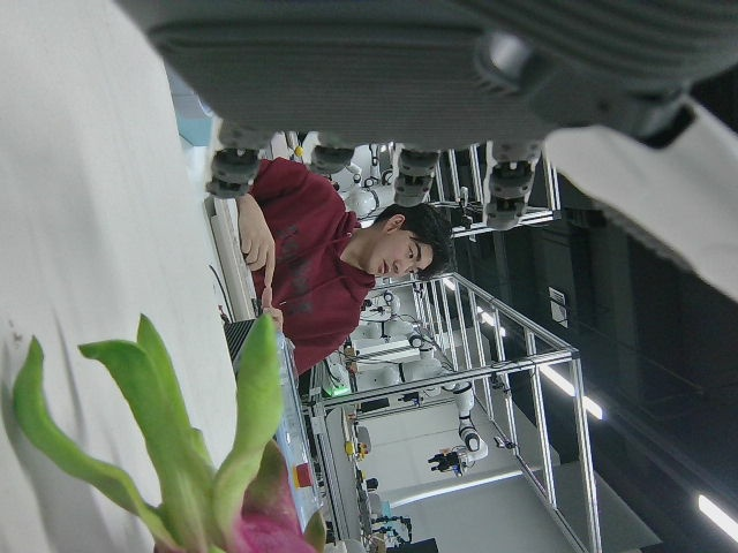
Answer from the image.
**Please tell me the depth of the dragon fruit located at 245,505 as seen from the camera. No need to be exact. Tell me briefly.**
I'd estimate 25 centimeters.

